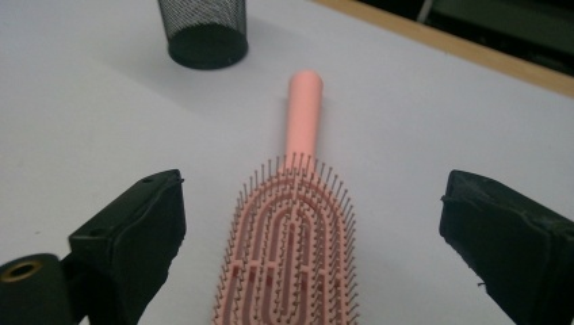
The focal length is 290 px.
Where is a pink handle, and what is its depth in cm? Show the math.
Pixel: (305, 84)
Opposite edges: (289, 118), (318, 120)
Size in the image = √((318 - 289)² + (120 - 118)²) = 29 px
Physical size ≈ 2.3 cm
Depth = focal length · physical size / size in the image = 290 · 2.3 / 29 = 23.0 cm
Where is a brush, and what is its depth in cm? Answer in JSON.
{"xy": [287, 285], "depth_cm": 16.0}
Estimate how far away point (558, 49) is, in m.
1.29
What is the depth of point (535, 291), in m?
0.06
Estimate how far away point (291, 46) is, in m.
0.33
